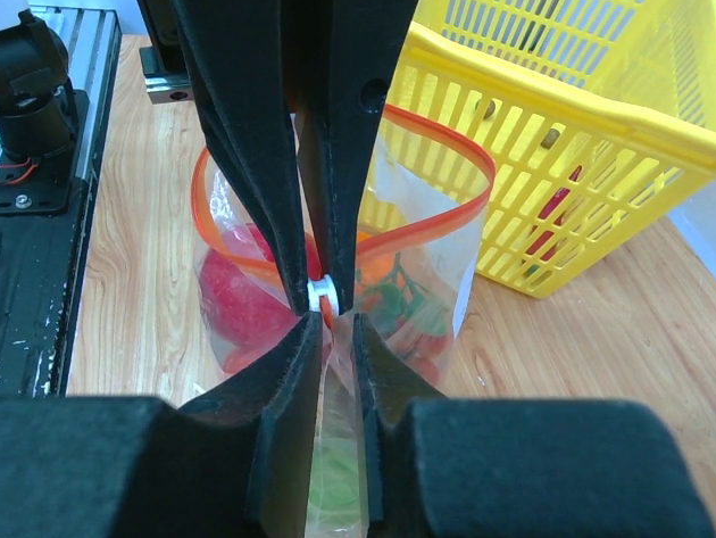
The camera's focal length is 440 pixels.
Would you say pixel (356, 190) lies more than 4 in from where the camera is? Yes
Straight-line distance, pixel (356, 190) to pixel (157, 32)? 2.9 in
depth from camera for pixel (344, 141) 4.7 in
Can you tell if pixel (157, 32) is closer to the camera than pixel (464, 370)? Yes
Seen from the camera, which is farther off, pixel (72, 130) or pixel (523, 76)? Pixel (72, 130)
